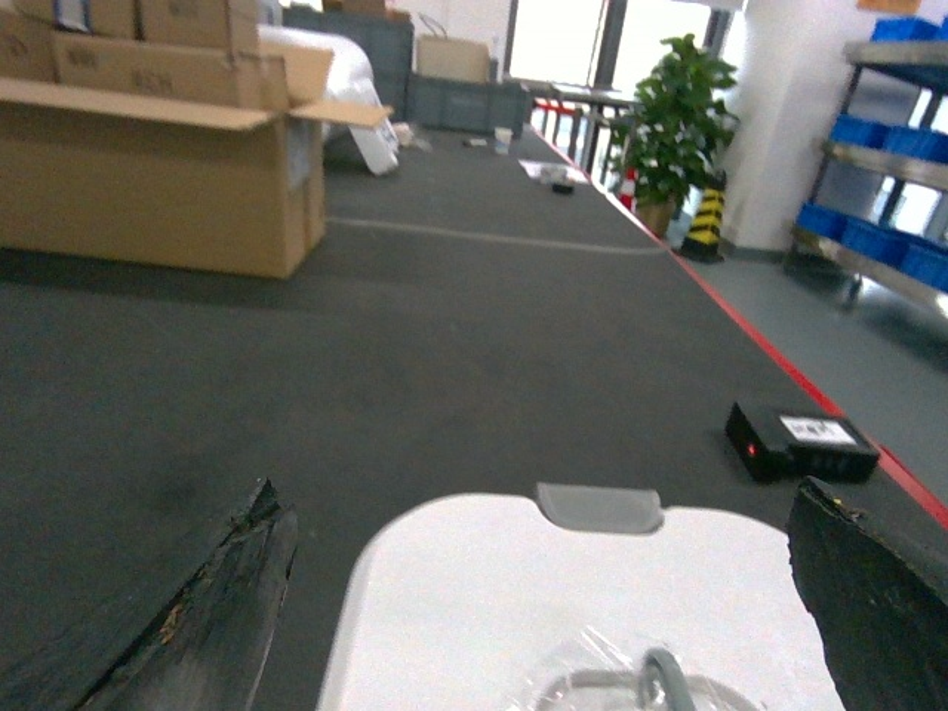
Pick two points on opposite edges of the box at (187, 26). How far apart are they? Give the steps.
Physical size ≈ 15.8 cm
Edge pixels: (142, 26), (256, 26)
Apparent size = 256 − 142 = 114 px
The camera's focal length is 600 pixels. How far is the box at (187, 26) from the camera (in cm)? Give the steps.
Depth = focal length × physical size ÷ apparent size = 600 × 15.8 ÷ 114 = 83.2 cm
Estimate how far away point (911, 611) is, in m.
0.074
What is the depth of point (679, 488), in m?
0.612
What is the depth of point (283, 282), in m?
0.963
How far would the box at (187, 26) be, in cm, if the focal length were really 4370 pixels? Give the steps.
Depth = focal length × physical size ÷ apparent size = 4370 × 15.8 ÷ 114 = 605.7 cm
